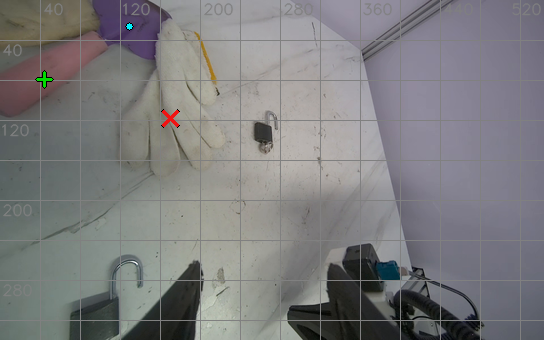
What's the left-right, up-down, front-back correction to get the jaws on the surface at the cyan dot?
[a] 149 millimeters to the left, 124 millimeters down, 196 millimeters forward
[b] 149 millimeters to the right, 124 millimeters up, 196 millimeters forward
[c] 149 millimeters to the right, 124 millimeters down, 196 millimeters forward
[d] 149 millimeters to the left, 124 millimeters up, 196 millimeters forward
d
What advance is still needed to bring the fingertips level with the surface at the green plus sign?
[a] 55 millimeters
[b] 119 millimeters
b
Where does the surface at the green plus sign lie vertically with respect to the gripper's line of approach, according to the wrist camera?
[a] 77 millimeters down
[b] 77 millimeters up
b
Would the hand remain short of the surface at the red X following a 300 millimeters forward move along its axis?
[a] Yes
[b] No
b
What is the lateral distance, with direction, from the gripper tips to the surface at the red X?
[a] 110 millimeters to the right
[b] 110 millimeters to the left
b
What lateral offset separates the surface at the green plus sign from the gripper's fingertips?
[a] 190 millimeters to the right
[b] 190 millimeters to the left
b
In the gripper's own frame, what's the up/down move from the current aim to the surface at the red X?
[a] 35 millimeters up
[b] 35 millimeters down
a
